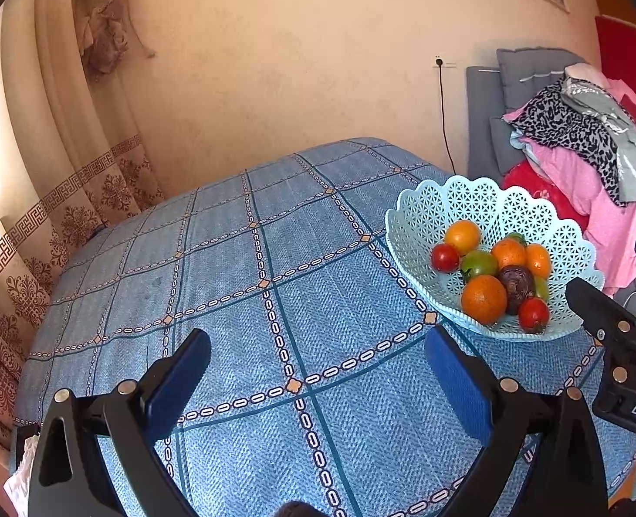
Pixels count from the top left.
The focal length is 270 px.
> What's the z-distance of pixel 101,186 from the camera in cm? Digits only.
65.2
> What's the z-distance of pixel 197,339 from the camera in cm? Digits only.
9.7
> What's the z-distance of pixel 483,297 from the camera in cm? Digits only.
16.9
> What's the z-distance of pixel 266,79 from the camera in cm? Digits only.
96.0
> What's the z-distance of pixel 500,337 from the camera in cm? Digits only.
12.7
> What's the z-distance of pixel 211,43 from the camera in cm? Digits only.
79.4
